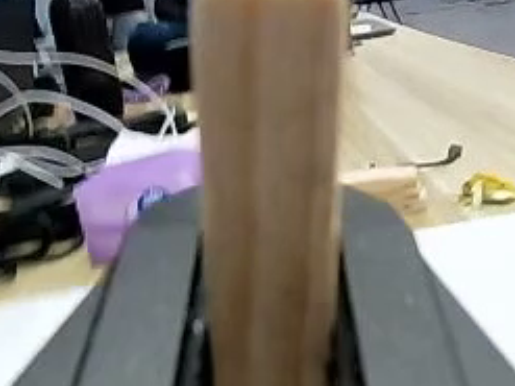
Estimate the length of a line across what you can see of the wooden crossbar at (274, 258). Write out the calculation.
Real size ≈ 1.4 cm
Edges: (205, 258), (338, 258)
Size in pixels = 338 − 205 = 133 px
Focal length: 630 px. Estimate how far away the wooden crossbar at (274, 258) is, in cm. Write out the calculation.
Depth = focal length × real size ÷ size in pixels = 630 × 1.4 ÷ 133 = 6.6 cm
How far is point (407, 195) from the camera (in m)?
0.486
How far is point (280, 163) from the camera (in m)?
0.060
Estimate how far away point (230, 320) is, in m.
0.067
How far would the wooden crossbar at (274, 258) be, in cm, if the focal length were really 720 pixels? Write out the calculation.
Depth = focal length × real size ÷ size in pixels = 720 × 1.4 ÷ 133 = 7.6 cm
